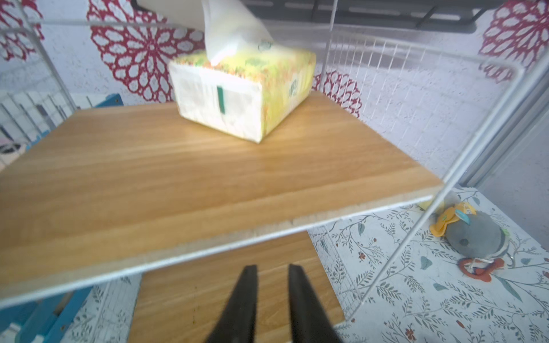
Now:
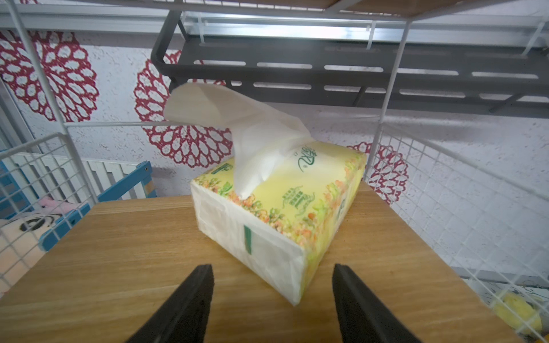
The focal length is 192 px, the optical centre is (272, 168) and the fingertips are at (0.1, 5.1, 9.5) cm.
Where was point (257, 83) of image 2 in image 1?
out of view
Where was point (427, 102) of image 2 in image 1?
[369, 18]
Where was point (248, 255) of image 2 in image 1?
[222, 116]
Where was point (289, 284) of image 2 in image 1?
[253, 125]
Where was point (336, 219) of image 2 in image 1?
[289, 93]
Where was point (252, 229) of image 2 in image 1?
[223, 87]
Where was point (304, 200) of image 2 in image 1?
[261, 63]
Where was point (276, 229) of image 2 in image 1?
[240, 77]
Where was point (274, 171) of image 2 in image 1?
[238, 51]
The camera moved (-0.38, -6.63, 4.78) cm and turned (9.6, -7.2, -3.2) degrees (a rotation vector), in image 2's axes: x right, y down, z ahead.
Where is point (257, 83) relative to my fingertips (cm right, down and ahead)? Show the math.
In image 1: out of view, so can't triangulate
Depth by eye ≈ 24.9 cm
Right of the camera ≈ -1.9 cm
Down from the camera ≈ -10.3 cm
Offset = (right, down, depth) − fingertips = (-1.9, -10.3, 24.9) − (0.1, 5.1, 9.5) = (-2.0, -15.4, 15.4) cm
If I closed now, would that point be between the fingertips? no
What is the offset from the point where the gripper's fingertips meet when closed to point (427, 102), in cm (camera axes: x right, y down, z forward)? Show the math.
In image 1: (369, 18)
Lens distortion: small, but non-square pixels can throw off triangulation
Depth by eye ≈ 22.2 cm
Right of the camera ≈ 18.0 cm
Down from the camera ≈ -7.1 cm
Offset = (right, down, depth) − fingertips = (18.0, -7.1, 22.2) − (0.1, 5.1, 9.5) = (17.9, -12.2, 12.7) cm
If I closed now, would that point be between the fingertips? no
